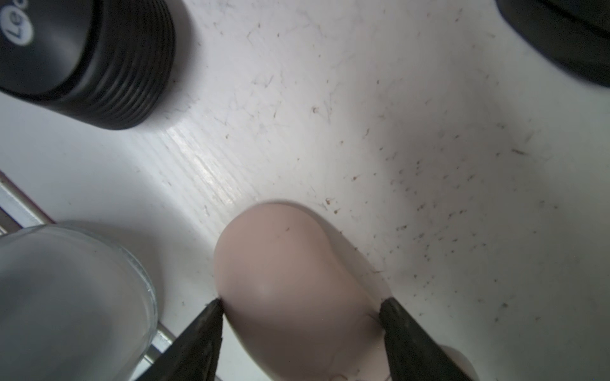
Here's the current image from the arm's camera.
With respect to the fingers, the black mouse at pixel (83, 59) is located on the left.
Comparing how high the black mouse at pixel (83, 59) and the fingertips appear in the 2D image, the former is higher.
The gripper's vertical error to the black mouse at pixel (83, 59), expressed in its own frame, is 4in up.
